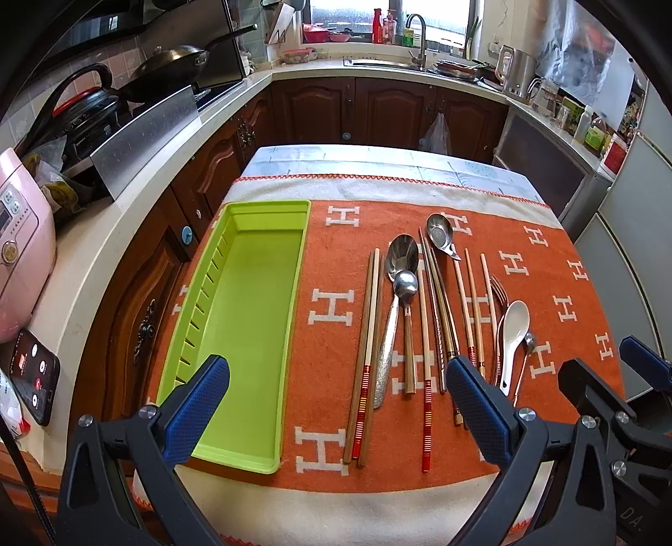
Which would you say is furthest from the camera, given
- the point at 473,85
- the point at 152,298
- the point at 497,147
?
the point at 497,147

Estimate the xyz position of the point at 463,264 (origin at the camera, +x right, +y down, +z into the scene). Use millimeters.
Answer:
(165, -25, 300)

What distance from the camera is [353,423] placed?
0.196 meters

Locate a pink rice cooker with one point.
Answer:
[21, 252]

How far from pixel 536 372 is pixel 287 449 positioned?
10.78 inches

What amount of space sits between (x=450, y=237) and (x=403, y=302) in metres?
0.127

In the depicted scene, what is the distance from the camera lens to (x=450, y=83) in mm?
749

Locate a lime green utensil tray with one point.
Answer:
(289, 268)

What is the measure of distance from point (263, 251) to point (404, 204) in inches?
8.46

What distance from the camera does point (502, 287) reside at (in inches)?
11.00

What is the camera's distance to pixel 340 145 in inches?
19.19

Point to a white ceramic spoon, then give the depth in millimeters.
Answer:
(513, 331), 239 millimeters

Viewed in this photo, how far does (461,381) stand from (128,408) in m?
0.396

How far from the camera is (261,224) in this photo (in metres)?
0.325

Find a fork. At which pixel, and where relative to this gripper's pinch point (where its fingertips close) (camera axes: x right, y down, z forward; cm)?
(500,290), offset (20.2, -2.7, 13.8)

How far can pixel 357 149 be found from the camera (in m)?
0.477

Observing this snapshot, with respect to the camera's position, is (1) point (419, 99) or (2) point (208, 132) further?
(1) point (419, 99)

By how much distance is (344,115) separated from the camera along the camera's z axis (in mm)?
911

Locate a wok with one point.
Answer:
[167, 67]

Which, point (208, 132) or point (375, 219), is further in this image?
point (208, 132)

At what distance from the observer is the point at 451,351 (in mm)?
230

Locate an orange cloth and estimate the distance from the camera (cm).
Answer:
(332, 260), 30.4 cm

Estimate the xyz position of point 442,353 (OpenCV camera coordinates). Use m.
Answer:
(0.106, 0.068, 0.232)
